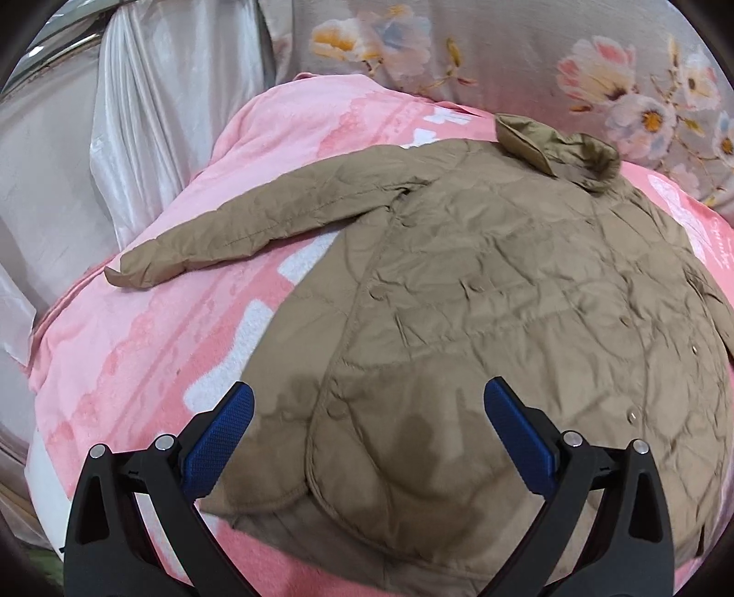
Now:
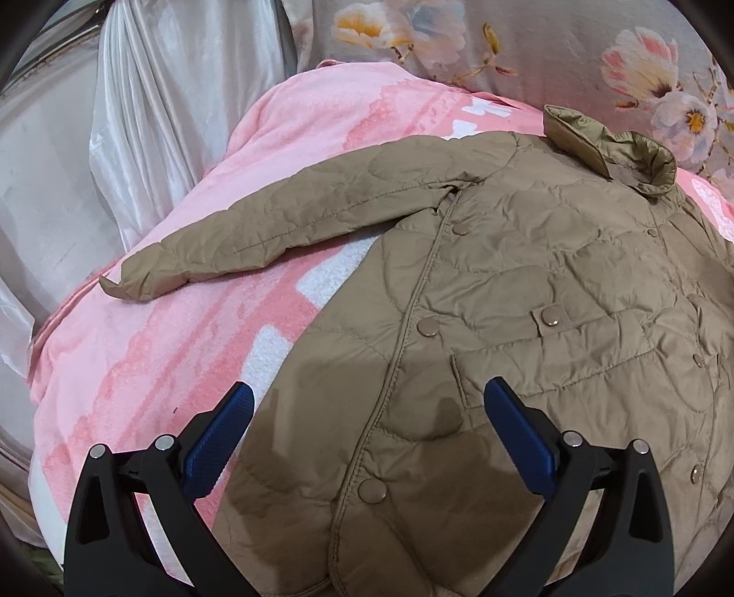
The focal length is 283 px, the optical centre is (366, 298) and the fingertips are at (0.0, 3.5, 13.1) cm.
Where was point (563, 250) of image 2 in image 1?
[493, 235]
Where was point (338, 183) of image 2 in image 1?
[311, 187]
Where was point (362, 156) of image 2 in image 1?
[331, 164]
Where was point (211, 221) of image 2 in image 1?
[202, 220]
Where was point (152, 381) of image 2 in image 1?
[156, 352]
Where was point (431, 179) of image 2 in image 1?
[387, 182]
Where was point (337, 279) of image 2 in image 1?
[310, 263]
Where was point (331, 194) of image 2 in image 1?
[305, 196]
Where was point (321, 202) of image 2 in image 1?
[297, 202]
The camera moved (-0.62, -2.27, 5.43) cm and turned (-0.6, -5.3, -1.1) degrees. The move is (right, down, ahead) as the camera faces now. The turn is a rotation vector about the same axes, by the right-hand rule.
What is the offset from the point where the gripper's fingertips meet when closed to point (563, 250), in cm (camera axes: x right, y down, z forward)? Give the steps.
Match in image 1: (493, 235)
Lens distortion: too large to triangulate
Depth ≈ 16.9 cm
Right of the camera ≈ 14.5 cm
Down from the camera ≈ -3.5 cm
From the fingertips = (right, down, depth) - fingertips = (14.5, -3.5, 16.9) - (0.0, 3.5, 13.1) = (14.5, -7.0, 3.8) cm
Would closing now pinch that exact spot? no
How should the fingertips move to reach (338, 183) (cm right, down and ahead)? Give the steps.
Match in image 1: (311, 187)
Lens distortion: small
Corrected for the turn = (311, 187) rotated by (0.6, 5.3, 1.1) degrees = (340, 184)
Parallax in x = 340 - 338 = 2 px, too small to triangulate
Depth ≈ 25.4 cm
Right of the camera ≈ -2.7 cm
Down from the camera ≈ -11.0 cm
From the fingertips = (right, down, depth) - fingertips = (-2.7, -11.0, 25.4) - (0.0, 3.5, 13.1) = (-2.7, -14.5, 12.3) cm
Would closing now pinch that exact spot? no
